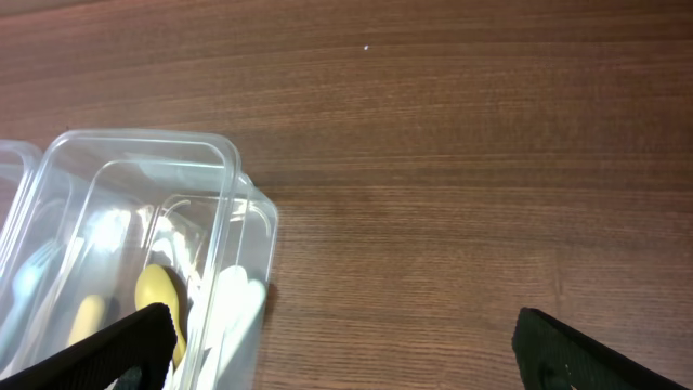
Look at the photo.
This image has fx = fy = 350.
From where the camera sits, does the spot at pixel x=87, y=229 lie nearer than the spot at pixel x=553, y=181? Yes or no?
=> no
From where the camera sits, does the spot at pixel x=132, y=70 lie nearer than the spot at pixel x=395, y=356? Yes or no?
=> no
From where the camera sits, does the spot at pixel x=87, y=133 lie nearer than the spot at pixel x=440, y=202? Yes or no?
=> yes
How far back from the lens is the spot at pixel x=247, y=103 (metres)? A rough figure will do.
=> 0.32 m
